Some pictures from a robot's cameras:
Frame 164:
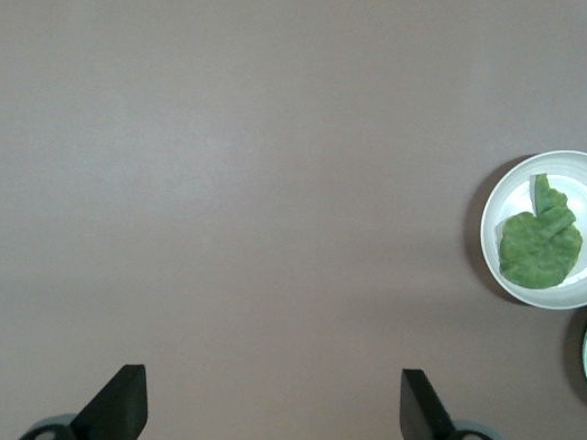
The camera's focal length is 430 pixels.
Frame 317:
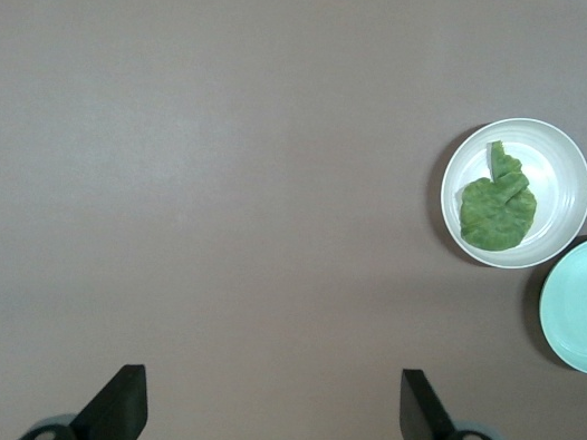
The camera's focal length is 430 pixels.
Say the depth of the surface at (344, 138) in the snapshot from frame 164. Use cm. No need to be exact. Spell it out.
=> fifty-six centimetres
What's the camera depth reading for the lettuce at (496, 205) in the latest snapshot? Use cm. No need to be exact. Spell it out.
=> fifty-seven centimetres
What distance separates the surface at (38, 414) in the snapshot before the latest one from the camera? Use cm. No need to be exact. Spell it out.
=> fifty-nine centimetres
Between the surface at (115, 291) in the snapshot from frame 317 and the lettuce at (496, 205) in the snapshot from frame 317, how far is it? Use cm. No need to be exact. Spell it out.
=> fifty-three centimetres
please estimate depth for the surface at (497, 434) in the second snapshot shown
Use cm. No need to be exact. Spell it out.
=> sixty-one centimetres
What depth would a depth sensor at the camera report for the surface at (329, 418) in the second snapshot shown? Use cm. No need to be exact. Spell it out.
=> sixty-two centimetres
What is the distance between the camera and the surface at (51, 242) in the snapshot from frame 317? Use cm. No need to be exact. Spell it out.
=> sixty centimetres
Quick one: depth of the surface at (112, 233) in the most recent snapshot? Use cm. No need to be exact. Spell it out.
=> sixty centimetres
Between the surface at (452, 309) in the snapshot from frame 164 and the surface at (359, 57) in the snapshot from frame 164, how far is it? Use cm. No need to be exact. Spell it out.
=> thirty-five centimetres
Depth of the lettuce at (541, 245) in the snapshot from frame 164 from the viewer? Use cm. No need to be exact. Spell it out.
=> fifty-three centimetres
